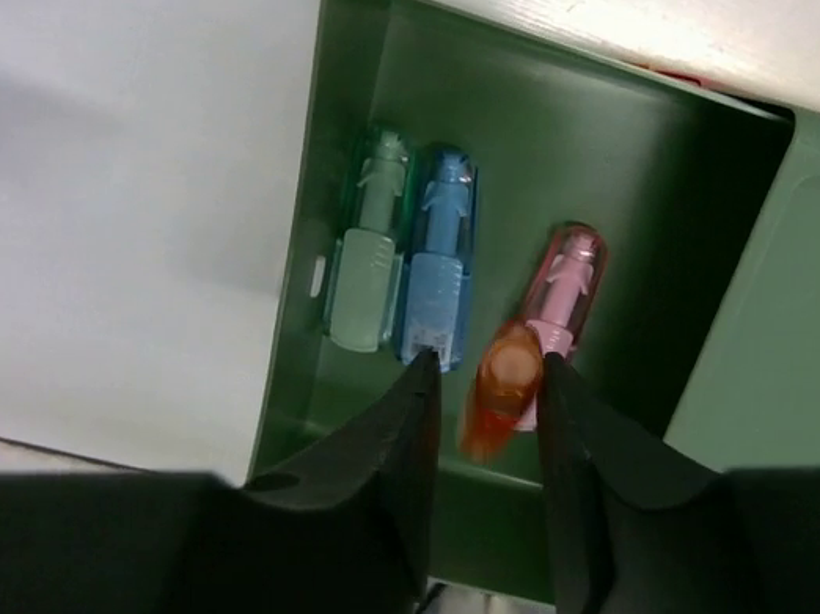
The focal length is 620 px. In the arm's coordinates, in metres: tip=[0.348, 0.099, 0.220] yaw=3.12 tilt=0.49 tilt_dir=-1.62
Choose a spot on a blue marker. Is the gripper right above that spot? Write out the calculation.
Blue marker: pixel (437, 296)
Spot straight below the gripper: (486, 244)
Gap right in the image ≈ -0.018 m
Gap up in the image ≈ -0.016 m
Image right, in the arm's axes = (cos(yaw), sin(yaw)) = (cos(3.12), sin(3.12)) = (-1.000, 0.022)
Image up, in the arm's axes = (-sin(yaw), cos(yaw)) = (-0.022, -1.000)
Move = gap right × image right + gap up × image up = -0.018 × (-1.000, 0.022) + (-0.016) × (-0.022, -1.000) = (0.018, 0.016) m
New position = tip + move = (0.348, 0.099) + (0.018, 0.016) = (0.366, 0.115) m
Distance to move = √(0.018² + 0.016²) = 0.024 m
Lined up (within 0.02 m)? 0.024 ≥ 0.02, so no
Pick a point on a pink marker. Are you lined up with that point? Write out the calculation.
Pink marker: pixel (563, 288)
Spot straight below the gripper: (486, 244)
Gap right in the image ≈ 0.028 m
Gap up in the image ≈ -0.013 m
Image right, in the arm's axes = (cos(yaw), sin(yaw)) = (cos(3.12), sin(3.12)) = (-1.000, 0.022)
Image up, in the arm's axes = (-sin(yaw), cos(yaw)) = (-0.022, -1.000)
Move = gap right × image right + gap up × image up = 0.028 × (-1.000, 0.022) + (-0.013) × (-0.022, -1.000) = (-0.028, 0.014) m
New position = tip + move = (0.348, 0.099) + (-0.028, 0.014) = (0.320, 0.113) m
Distance to move = √((-0.028)² + 0.014²) = 0.031 m
Lined up (within 0.02 m)? 0.031 ≥ 0.02, so no
